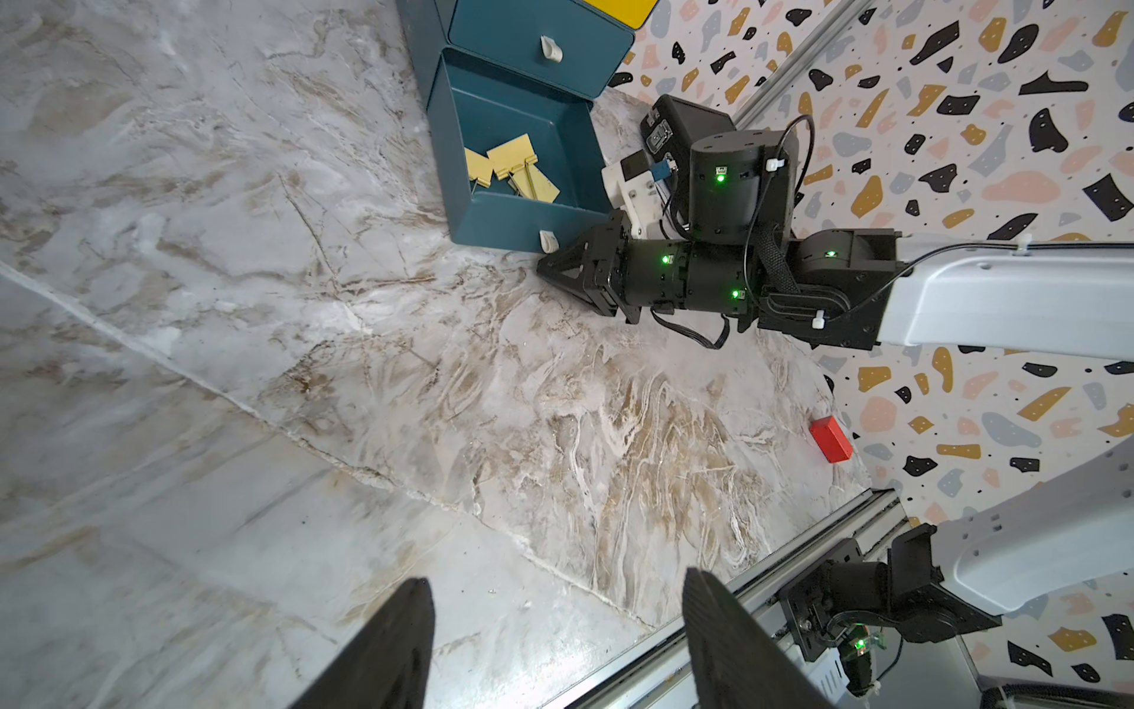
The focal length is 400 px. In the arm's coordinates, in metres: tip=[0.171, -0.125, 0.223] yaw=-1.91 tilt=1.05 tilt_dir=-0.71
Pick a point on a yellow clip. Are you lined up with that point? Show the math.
Yellow clip: at (478, 163)
Where the gripper would land if lowered straight down: (383, 588)
Gap right in the picture ≈ 0.019 m
Gap up in the picture ≈ 0.363 m
Picture right, in the arm's axes = (cos(yaw), sin(yaw)) = (cos(-1.91), sin(-1.91)) = (-0.333, -0.943)
Picture up, in the arm's axes = (-sin(yaw), cos(yaw)) = (0.943, -0.333)
Move = gap right × picture right + gap up × picture up = 0.019 × (-0.333, -0.943) + 0.363 × (0.943, -0.333) = (0.336, -0.139) m
Target = tip + move = (0.171, -0.125) + (0.336, -0.139) = (0.507, -0.264) m
Distance to move = √(0.336² + (-0.139)²) = 0.364 m
Lined up (within 0.02 m)? 0.364 ≥ 0.02, so no
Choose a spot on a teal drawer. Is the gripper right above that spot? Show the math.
Teal drawer: at (494, 28)
Where the gripper would land if lowered straight down: (383, 588)
Gap right in the picture ≈ -0.004 m
Gap up in the picture ≈ 0.427 m
Picture right, in the arm's axes = (cos(yaw), sin(yaw)) = (cos(-1.91), sin(-1.91)) = (-0.333, -0.943)
Picture up, in the arm's axes = (-sin(yaw), cos(yaw)) = (0.943, -0.333)
Move = gap right × picture right + gap up × picture up = -0.004 × (-0.333, -0.943) + 0.427 × (0.943, -0.333) = (0.404, -0.138) m
Target = tip + move = (0.171, -0.125) + (0.404, -0.138) = (0.575, -0.263) m
Distance to move = √(0.404² + (-0.138)²) = 0.427 m
Lined up (within 0.02 m)? 0.427 ≥ 0.02, so no
